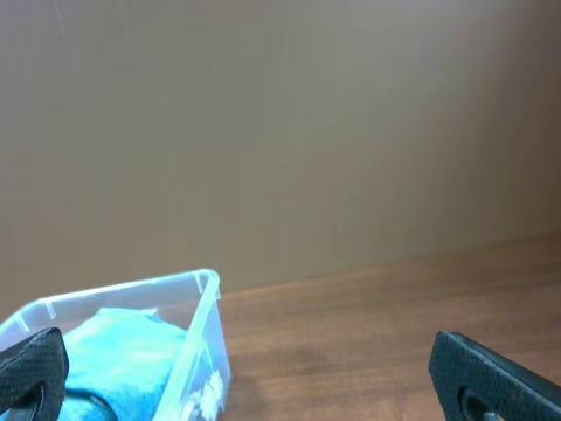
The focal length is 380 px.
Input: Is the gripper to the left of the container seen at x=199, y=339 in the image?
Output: no
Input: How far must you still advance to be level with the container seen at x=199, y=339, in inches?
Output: 7.3
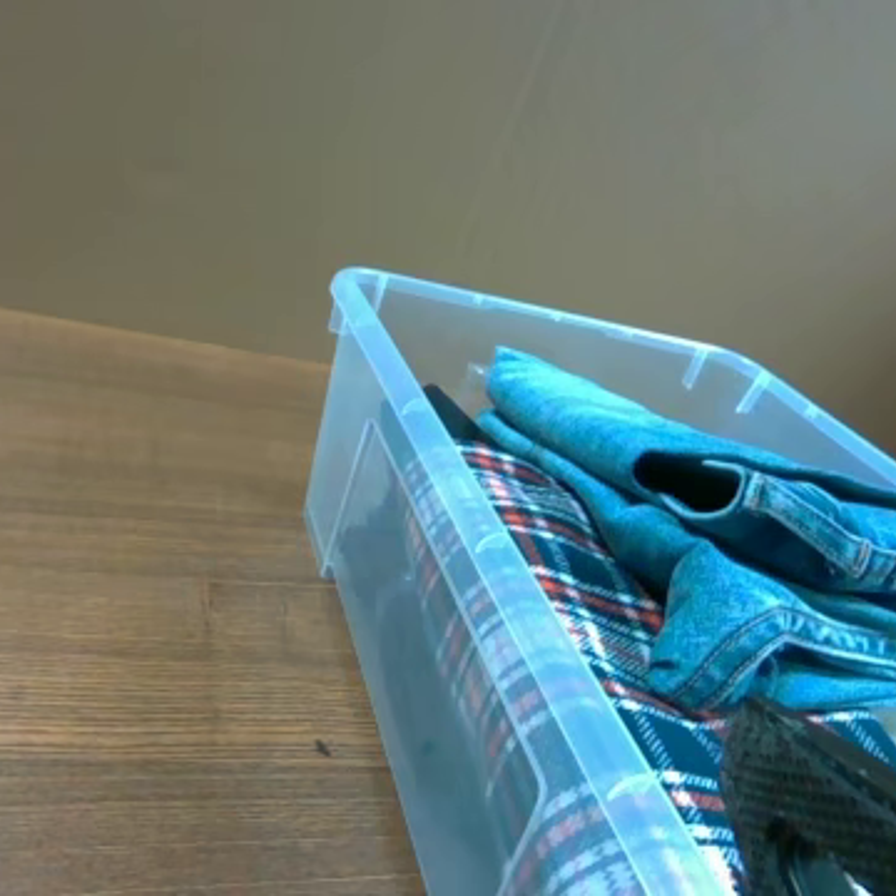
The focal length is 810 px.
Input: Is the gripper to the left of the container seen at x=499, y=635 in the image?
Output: yes
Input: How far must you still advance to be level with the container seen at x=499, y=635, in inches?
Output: 4.0
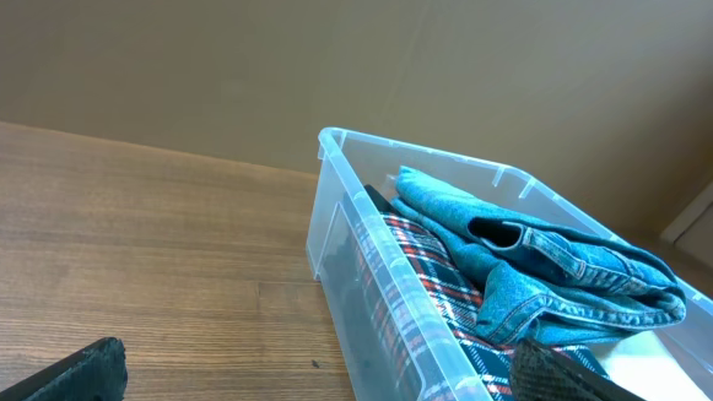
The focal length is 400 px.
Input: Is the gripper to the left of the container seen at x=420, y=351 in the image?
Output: yes
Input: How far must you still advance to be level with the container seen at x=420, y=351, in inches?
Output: 2.8
